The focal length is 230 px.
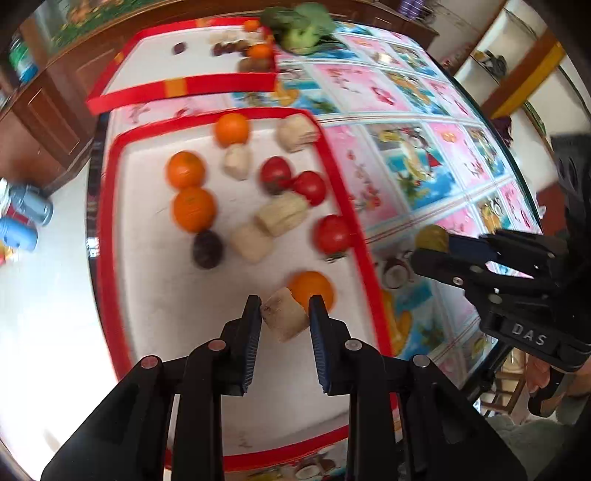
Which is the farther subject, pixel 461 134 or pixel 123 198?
pixel 461 134

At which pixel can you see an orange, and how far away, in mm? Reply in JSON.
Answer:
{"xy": [314, 286], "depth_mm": 156}

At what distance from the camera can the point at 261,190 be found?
0.20 m

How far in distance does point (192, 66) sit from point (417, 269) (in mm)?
371

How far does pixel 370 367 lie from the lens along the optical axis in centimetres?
6.4

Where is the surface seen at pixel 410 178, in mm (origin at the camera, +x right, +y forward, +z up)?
(154, 240, 78)

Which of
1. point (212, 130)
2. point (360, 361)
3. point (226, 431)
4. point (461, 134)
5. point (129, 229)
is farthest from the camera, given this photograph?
point (461, 134)

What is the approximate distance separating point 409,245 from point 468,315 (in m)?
0.13

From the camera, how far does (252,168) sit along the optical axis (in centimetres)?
20.4

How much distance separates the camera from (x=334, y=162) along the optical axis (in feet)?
0.64

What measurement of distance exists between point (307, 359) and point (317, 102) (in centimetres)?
28.9

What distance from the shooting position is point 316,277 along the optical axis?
161 mm

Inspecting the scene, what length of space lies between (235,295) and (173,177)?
0.10 meters

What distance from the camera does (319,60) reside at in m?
0.29

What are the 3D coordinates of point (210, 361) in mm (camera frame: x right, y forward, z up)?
(-25, 68, -41)

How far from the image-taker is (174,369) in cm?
6.7

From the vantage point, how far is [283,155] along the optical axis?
0.21 metres

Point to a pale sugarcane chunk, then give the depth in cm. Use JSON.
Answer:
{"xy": [284, 318], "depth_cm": 10.4}

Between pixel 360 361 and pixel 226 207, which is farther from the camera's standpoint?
pixel 226 207
